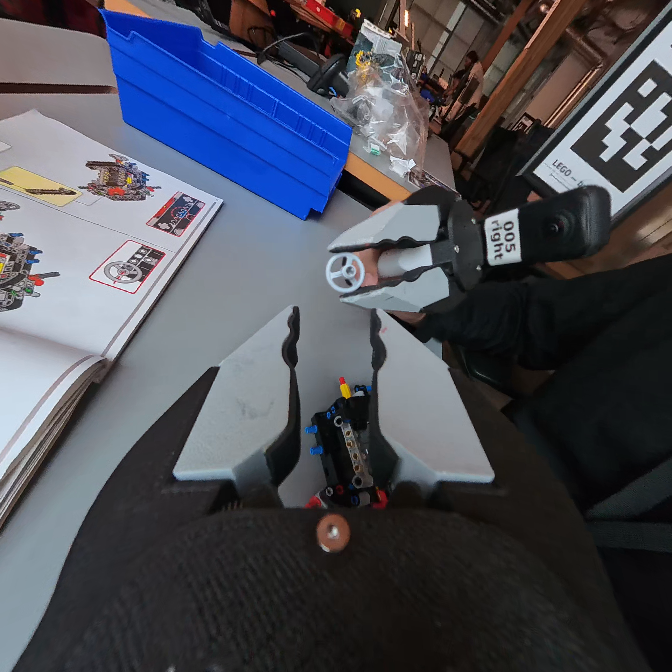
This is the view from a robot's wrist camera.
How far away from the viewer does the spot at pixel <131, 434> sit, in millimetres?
From where the picture was taken, the spot at pixel <131, 434> is about 170 mm away.
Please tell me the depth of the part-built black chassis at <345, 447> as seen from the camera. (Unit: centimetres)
The part-built black chassis at <345, 447> has a depth from the camera of 19.9 cm.
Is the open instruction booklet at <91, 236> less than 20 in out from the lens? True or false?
true
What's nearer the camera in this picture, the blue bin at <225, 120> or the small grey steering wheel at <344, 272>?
Weighing the blue bin at <225, 120> against the small grey steering wheel at <344, 272> for camera distance, the nearer is the small grey steering wheel.
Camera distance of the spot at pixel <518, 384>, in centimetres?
From the lens, the spot at pixel <518, 384> is about 43.9 cm away.
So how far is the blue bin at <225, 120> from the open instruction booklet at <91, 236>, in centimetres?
As the crow flies, the blue bin at <225, 120> to the open instruction booklet at <91, 236> is 22.4 cm.
